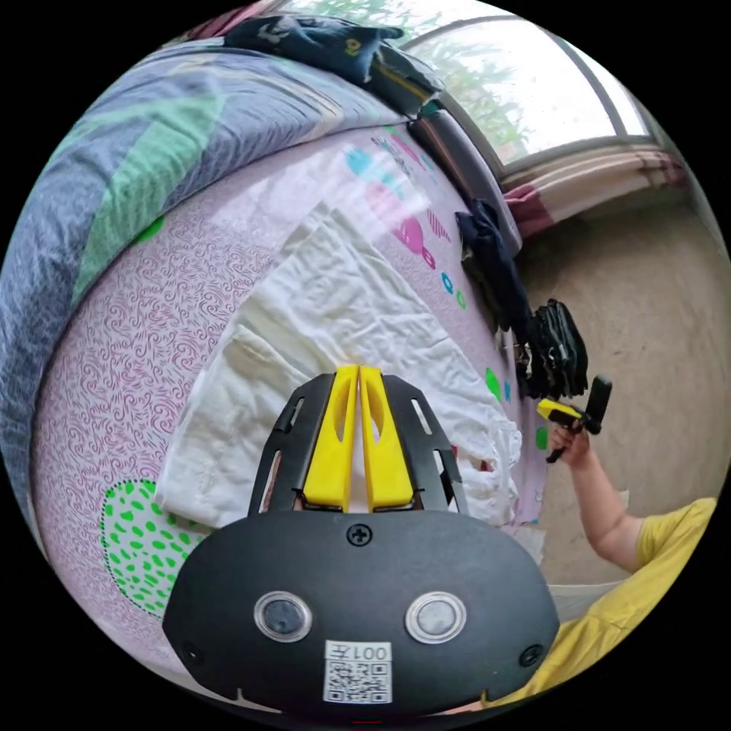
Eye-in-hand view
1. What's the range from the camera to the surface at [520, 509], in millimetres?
Looks like 658 mm.
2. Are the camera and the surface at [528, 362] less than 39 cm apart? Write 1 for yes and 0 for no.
0
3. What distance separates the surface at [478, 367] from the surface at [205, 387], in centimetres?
Around 48.3 cm, point to point.
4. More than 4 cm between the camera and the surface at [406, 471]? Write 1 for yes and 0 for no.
1
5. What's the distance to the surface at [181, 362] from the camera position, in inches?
About 3.7 in from the camera.
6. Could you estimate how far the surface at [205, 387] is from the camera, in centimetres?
It's about 9.8 cm away.
